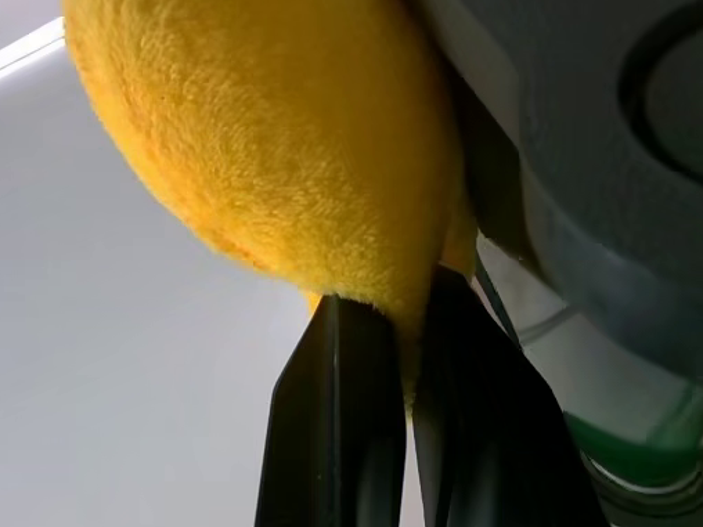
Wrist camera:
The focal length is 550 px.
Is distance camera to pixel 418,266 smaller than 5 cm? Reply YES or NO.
NO
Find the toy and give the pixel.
259,98
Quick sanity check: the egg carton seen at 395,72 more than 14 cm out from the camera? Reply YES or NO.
I can't tell, because I don't see any egg carton.
